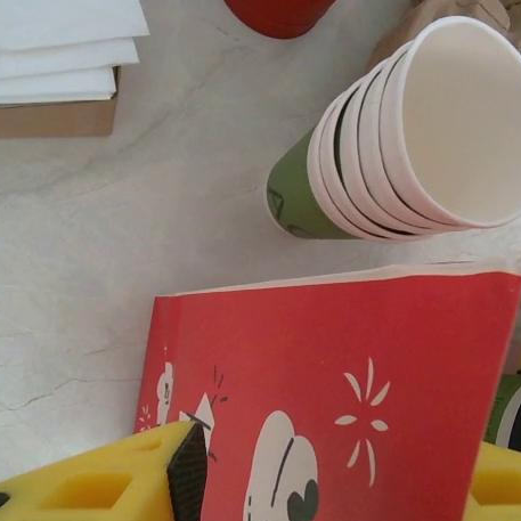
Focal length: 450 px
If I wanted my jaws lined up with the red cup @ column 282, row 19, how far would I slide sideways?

left: 0.2 inches

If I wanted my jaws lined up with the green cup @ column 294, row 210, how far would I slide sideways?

right: 0.1 inches

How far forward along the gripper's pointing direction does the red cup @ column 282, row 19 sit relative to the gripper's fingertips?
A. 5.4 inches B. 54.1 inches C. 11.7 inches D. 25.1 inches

C.

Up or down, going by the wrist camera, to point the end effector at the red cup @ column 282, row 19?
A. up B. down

A.

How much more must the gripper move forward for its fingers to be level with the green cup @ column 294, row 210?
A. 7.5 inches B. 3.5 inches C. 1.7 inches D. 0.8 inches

A.

